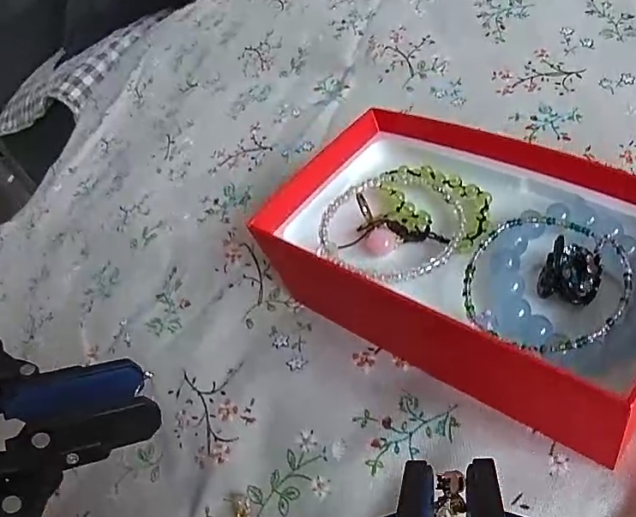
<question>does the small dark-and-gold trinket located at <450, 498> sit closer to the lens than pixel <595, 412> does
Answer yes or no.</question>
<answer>No</answer>
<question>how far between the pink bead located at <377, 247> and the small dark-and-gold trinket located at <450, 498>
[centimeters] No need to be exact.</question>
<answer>11 cm</answer>
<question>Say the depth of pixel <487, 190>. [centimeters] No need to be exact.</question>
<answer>22 cm</answer>
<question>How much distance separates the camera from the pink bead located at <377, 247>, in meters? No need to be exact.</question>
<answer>0.22 m</answer>
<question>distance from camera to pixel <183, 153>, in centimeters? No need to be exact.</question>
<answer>43 cm</answer>
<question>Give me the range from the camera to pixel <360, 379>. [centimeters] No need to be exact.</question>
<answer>22 cm</answer>
